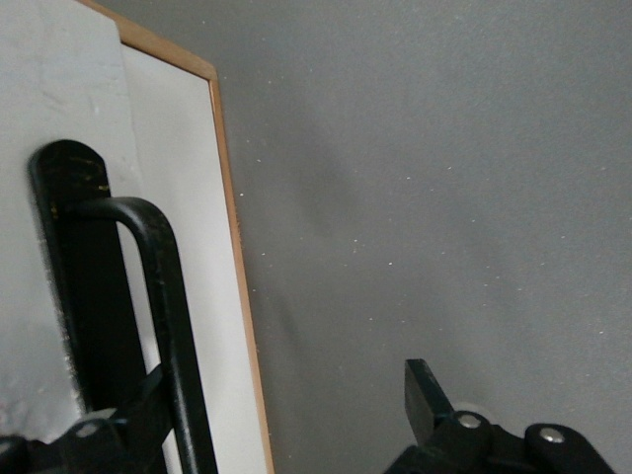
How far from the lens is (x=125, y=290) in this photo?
0.156 m

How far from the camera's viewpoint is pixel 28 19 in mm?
137

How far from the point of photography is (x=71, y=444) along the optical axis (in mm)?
98

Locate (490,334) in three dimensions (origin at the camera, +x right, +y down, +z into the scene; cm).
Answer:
(11.8, 6.4, 26.2)

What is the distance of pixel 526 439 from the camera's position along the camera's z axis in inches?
3.93

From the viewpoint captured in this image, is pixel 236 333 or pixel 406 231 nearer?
pixel 406 231

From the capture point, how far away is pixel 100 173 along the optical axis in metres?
0.150

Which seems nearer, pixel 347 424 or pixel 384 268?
pixel 384 268

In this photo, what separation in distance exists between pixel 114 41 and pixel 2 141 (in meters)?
0.079

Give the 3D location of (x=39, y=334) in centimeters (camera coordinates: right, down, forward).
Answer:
(-9.5, 3.2, 13.0)

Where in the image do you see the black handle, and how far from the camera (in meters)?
(157, 276), 0.120 meters

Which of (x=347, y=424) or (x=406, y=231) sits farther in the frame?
(x=347, y=424)

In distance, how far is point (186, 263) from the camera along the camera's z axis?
23.0 centimetres

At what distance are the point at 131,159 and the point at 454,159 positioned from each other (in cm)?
19.0

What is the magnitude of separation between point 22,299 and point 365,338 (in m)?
0.215

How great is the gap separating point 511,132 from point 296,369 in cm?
22.9

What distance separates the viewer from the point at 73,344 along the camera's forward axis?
0.447 ft

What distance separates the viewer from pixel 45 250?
0.437 ft
